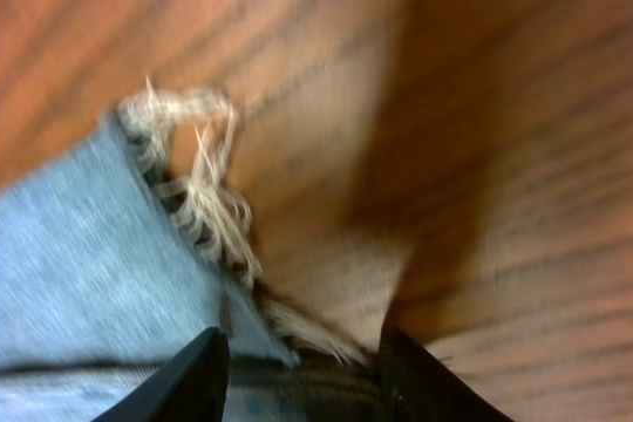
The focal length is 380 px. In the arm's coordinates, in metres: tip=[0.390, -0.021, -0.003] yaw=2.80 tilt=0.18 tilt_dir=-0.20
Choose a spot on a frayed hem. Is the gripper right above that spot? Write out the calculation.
Frayed hem: pixel (206, 204)
Where the gripper would land: (305, 334)
Error right in the image ≈ -0.024 m
Error up in the image ≈ 0.035 m
Image right, in the arm's axes = (cos(yaw), sin(yaw)) = (cos(2.80), sin(2.80)) = (-0.942, 0.335)
Image up, in the arm's axes = (-sin(yaw), cos(yaw)) = (-0.335, -0.942)
Move = error right · image right + error up · image up = -0.024 · (-0.942, 0.335) + 0.035 · (-0.335, -0.942) = (0.011, -0.041) m
Goal = tip + move = (0.390, -0.021) + (0.011, -0.041) = (0.401, -0.062) m
Length of the move = √(0.011² + (-0.041)²) = 0.042 m
Lined up (within 0.02 m)? 0.042 ≥ 0.02, so no
